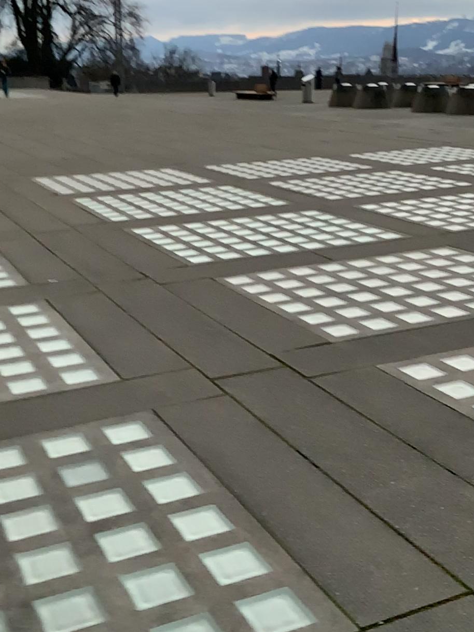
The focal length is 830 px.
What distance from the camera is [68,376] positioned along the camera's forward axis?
428cm

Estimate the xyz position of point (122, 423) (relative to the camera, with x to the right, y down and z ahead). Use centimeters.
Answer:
(-51, 48, 374)

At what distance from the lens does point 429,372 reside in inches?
169

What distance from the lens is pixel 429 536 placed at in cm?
284

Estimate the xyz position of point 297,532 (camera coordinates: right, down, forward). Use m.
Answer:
(0.20, 0.73, 2.88)

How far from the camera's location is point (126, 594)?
2.58 m

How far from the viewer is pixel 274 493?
10.3 ft

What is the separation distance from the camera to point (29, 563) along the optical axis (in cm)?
271

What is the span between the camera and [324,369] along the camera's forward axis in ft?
14.4

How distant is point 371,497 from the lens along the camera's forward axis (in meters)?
3.09

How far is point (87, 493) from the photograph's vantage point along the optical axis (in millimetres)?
3144

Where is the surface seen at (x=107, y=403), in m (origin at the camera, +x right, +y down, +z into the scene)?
(-0.62, 0.42, 3.95)
